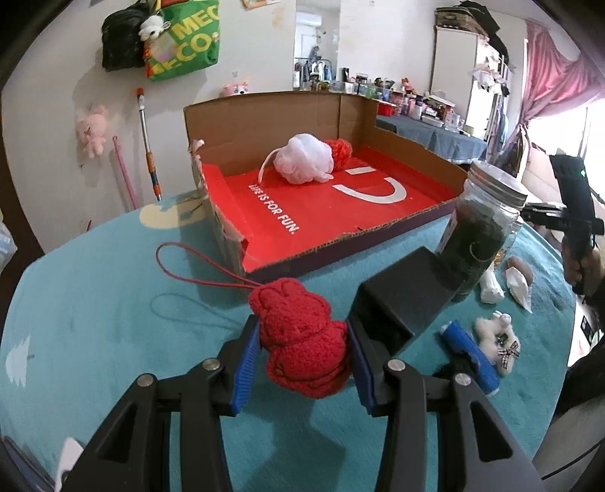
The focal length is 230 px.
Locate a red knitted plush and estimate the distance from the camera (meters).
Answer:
(300, 338), 0.100 meters

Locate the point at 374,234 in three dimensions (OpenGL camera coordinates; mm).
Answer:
(67, 27, -212)

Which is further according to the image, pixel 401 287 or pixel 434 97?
pixel 434 97

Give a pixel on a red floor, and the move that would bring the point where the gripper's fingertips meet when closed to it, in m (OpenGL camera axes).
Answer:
(302, 211), offset (0.000, 0.098, -0.154)

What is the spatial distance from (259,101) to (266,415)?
1.320 feet

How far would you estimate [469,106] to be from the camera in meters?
1.155

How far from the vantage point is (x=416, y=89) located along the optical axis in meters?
1.368

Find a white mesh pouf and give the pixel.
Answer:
(304, 159)

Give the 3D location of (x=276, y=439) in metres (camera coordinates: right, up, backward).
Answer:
(-0.017, -0.110, -0.113)

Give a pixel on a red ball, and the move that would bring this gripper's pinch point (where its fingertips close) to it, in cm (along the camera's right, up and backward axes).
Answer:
[342,151], offset (6.7, 22.5, -22.9)

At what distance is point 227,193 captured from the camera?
27.4 centimetres

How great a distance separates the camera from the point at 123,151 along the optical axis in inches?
31.53

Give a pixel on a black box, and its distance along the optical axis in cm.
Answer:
(408, 298), 11.5 cm

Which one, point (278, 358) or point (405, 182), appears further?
point (405, 182)

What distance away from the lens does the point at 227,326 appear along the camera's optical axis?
0.565ft

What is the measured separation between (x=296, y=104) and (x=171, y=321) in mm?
378

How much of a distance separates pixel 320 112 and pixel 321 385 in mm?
432

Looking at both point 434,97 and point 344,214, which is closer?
point 344,214

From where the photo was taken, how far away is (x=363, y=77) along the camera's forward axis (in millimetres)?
925

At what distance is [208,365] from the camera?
0.075m

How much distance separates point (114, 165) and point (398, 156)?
1.256 meters

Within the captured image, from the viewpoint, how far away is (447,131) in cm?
100.5
